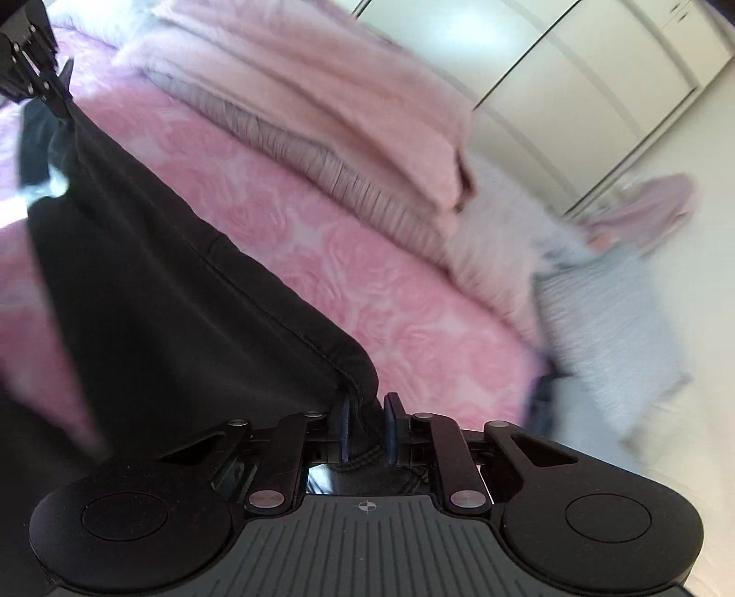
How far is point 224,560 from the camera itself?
39 millimetres

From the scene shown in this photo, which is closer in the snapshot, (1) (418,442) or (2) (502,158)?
(1) (418,442)

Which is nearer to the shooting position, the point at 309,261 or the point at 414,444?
the point at 414,444

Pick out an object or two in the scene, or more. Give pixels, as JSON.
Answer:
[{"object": "pants", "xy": [152, 294]}]

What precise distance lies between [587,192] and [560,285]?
5.225 feet

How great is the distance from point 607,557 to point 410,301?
1.571 feet

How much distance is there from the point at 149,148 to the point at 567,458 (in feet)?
1.775

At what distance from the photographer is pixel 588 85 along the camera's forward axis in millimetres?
1304

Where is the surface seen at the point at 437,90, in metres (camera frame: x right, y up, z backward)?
(0.107, 0.362, -0.451)

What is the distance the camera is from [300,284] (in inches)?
15.90

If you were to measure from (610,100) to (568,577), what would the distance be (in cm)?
223.8

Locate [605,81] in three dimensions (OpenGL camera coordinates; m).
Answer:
(1.336, 1.335, -1.236)

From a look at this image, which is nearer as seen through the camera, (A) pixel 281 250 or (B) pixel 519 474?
(B) pixel 519 474

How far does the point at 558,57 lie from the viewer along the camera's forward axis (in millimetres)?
1285

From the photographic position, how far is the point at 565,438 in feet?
1.448

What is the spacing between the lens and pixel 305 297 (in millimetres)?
397

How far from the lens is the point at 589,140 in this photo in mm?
1491

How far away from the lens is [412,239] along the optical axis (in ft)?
1.768
